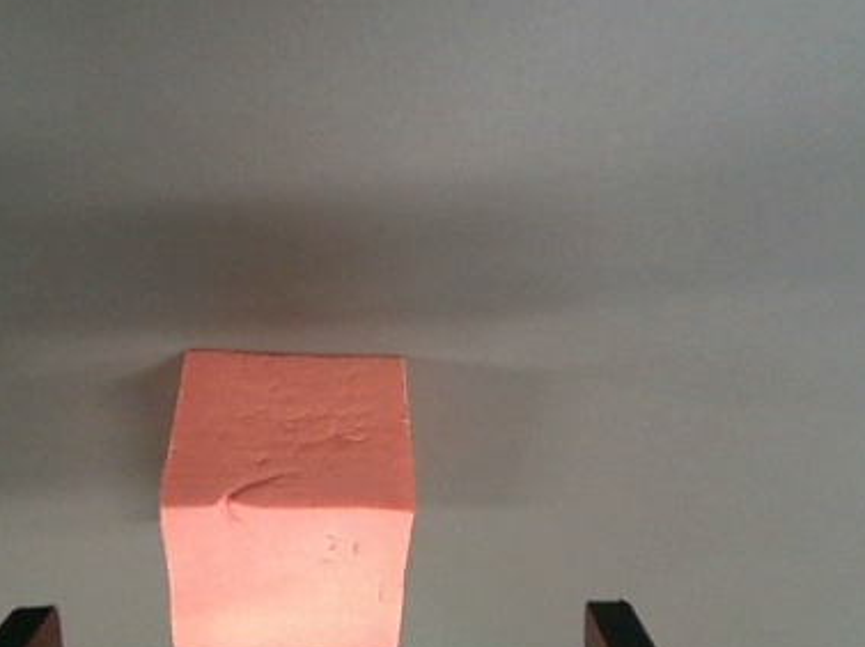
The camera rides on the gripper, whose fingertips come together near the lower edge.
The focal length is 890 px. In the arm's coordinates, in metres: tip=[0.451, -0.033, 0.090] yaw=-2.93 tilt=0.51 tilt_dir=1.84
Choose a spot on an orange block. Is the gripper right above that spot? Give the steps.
Orange block: pixel (290, 466)
Going straight down, the gripper lands at: (327, 293)
Gap right in the image ≈ -0.011 m
Gap up in the image ≈ -0.022 m
Image right, in the arm's axes = (cos(yaw), sin(yaw)) = (cos(-2.93), sin(-2.93)) = (-0.978, -0.210)
Image up, in the arm's axes = (-sin(yaw), cos(yaw)) = (0.210, -0.978)
Move = gap right × image right + gap up × image up = -0.011 × (-0.978, -0.210) + (-0.022) × (0.210, -0.978) = (0.006, 0.024) m
Goal = tip + move = (0.451, -0.033) + (0.006, 0.024) = (0.457, -0.009) m
Length of the move = √(0.006² + 0.024²) = 0.025 m
Lined up (within 0.02 m)? 0.025 ≥ 0.02, so no
